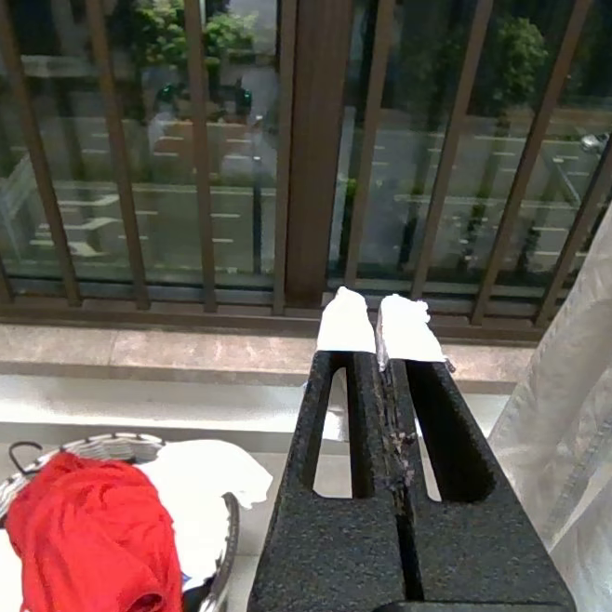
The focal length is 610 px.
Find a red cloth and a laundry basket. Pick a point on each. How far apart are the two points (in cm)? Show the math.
Red cloth: at (88, 524), depth ≈ 81.4 cm
Laundry basket: at (109, 447), depth ≈ 97.3 cm
Offset in the image plane ≈ 7.9 cm
Depth offset = 97.3 − 81.4 = 15.9 cm
Total distance = √(offset in the image plane² + depth offset²) = √(7.9² + 15.9²) = 17.8 cm
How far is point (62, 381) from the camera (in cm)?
125.3
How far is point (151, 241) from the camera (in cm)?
112.8
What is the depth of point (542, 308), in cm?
121.0
